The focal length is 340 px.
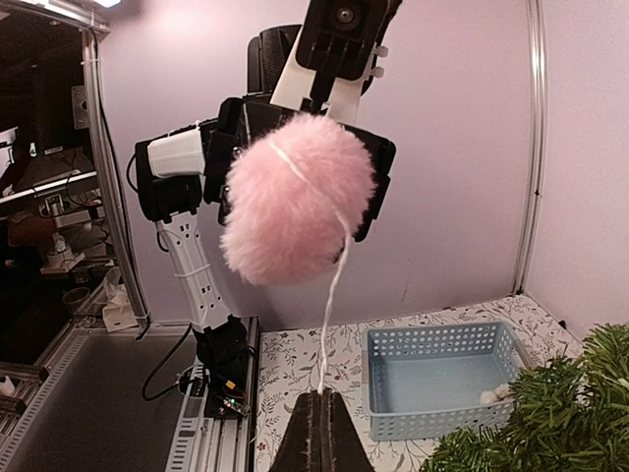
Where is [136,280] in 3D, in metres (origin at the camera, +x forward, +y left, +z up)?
(0.722, 0.434, -0.112)

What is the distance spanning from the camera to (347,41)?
13.9cm

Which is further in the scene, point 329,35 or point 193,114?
point 193,114

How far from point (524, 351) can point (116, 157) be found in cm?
89.7

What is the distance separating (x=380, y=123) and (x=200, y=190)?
1.292ft

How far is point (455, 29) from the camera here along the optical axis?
0.601 meters

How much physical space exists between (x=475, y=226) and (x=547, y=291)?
0.274 meters

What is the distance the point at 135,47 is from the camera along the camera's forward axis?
21.87 inches

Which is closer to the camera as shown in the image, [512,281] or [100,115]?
[100,115]

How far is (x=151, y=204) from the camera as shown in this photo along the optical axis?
17.96 inches

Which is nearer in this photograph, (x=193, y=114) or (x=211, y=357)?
(x=211, y=357)

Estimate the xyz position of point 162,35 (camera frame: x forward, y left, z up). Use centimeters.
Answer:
(55.4, 31.5, 40.6)

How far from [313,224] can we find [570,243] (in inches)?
31.92

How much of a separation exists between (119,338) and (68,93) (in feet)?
2.073

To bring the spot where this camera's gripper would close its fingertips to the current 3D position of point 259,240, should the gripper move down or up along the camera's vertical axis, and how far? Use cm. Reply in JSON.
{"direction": "up", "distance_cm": 5.1}

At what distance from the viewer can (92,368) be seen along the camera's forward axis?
607 millimetres

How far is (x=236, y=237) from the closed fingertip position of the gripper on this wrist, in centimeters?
5.7

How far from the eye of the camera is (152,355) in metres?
0.663

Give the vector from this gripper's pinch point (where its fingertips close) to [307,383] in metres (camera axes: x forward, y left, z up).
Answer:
(0.496, 0.019, -0.228)

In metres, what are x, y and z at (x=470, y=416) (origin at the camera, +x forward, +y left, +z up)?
(0.409, -0.227, -0.269)

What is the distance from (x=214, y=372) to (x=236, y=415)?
88 millimetres

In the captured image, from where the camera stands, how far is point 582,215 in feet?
1.937

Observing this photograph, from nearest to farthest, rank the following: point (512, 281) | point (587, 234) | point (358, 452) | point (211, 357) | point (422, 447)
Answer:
point (358, 452), point (422, 447), point (211, 357), point (587, 234), point (512, 281)

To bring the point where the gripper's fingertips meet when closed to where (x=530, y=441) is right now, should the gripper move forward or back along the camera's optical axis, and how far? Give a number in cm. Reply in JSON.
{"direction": "forward", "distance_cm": 4.6}

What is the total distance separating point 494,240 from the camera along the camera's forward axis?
0.794m

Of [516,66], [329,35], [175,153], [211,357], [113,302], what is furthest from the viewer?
[113,302]

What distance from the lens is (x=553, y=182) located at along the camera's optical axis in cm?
67.4
